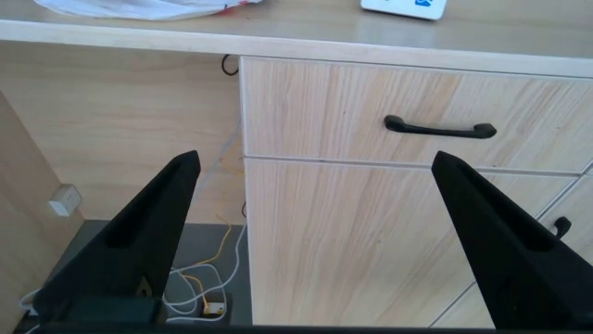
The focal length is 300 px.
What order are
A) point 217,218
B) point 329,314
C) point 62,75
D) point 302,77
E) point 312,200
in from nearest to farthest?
1. point 302,77
2. point 312,200
3. point 329,314
4. point 62,75
5. point 217,218

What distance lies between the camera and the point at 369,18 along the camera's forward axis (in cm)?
34.3

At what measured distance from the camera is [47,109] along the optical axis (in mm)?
914

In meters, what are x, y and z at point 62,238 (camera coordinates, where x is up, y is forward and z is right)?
(-0.242, 1.145, -0.865)

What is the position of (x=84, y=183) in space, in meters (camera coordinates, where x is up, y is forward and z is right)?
(-0.036, 1.124, -0.768)

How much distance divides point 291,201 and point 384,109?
0.182 meters

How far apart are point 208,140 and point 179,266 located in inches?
19.69

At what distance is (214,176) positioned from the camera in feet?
3.580

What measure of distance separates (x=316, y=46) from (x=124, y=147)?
3.038 feet

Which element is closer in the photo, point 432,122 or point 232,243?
point 432,122

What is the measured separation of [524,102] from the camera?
1.059 ft

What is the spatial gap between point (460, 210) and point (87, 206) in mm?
1416

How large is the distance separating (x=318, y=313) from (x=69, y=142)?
3.070 ft

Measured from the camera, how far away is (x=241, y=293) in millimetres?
1086

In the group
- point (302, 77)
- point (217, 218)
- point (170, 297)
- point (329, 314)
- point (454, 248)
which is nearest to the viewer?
point (302, 77)

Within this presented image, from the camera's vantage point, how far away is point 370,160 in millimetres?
379

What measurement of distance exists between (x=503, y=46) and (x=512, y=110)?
6.9 centimetres

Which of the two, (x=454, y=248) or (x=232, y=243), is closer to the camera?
(x=454, y=248)

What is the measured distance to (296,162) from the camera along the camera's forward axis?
1.254 feet

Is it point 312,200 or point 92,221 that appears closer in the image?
point 312,200

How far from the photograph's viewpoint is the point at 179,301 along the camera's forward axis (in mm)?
1062

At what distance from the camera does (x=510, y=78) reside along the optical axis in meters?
0.305

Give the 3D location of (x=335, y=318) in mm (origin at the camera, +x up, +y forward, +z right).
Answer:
(-344, 733, 95)
